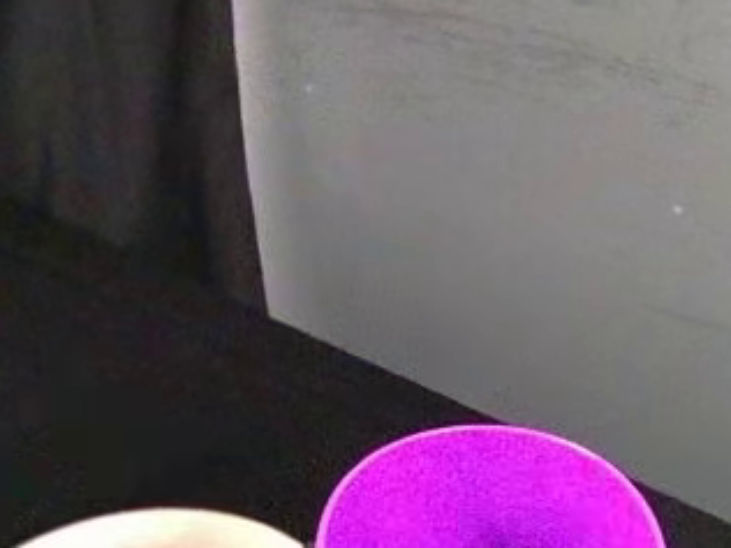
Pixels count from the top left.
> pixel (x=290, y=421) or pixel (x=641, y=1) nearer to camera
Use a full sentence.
Between pixel (x=290, y=421) and pixel (x=641, y=1), the lens is nearest to pixel (x=290, y=421).
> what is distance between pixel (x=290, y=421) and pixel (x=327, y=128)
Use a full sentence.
The estimated distance from pixel (x=327, y=128) to pixel (x=290, y=421) is 19.1 in.
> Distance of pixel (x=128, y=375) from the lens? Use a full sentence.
Looking through the camera, pixel (x=128, y=375) is about 22.1 in away.
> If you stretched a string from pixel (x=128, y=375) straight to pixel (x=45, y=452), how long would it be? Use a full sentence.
The real-world distance between pixel (x=128, y=375) and pixel (x=45, y=452) is approximately 3.1 in.
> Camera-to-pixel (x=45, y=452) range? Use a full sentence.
The camera's distance to pixel (x=45, y=452) comes out to 19.5 in.
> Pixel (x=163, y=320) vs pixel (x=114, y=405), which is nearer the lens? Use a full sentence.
From the camera's viewpoint, the closer of pixel (x=163, y=320) and pixel (x=114, y=405) is pixel (x=114, y=405).
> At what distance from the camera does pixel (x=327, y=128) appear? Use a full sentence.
Looking through the camera, pixel (x=327, y=128) is about 37.0 in away.
